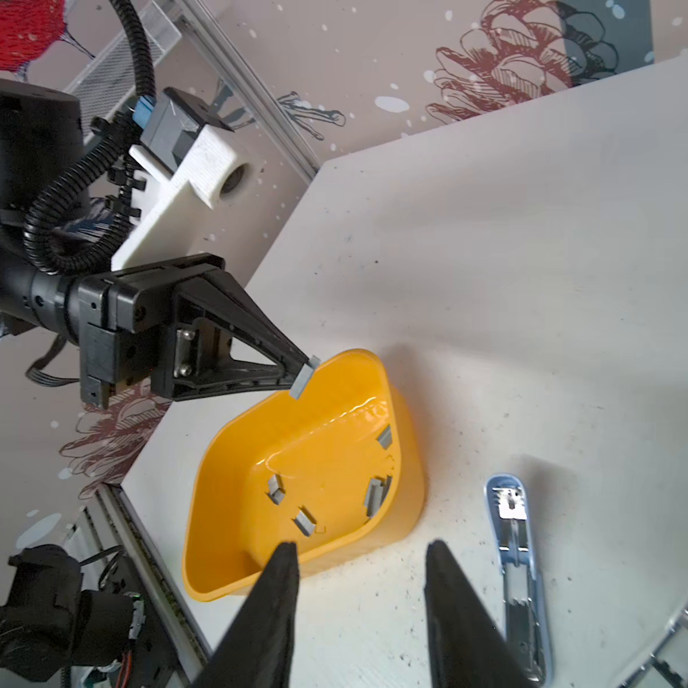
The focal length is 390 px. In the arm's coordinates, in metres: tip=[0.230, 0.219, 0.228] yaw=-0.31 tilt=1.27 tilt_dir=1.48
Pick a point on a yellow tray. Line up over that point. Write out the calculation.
Yellow tray: at (313, 440)
Where the gripper would land: (566, 645)
Gap right in the picture ~ -0.200 m
Gap up in the picture ~ 0.181 m
Picture right, in the arm's axes = (cos(yaw), sin(yaw)) = (cos(-0.31), sin(-0.31)) = (0.952, -0.305)
Picture up, in the arm's axes = (-sin(yaw), cos(yaw)) = (0.305, 0.952)
Move = gap right * picture right + gap up * picture up = -0.200 * (0.952, -0.305) + 0.181 * (0.305, 0.952) = (-0.135, 0.233) m
Goal = tip + move = (0.230, 0.219) + (-0.135, 0.233) = (0.095, 0.452) m
Length of the move = sqrt((-0.135)**2 + 0.233**2) = 0.269 m
Lined up already (within 0.02 m)? 0.269 >= 0.02, so no
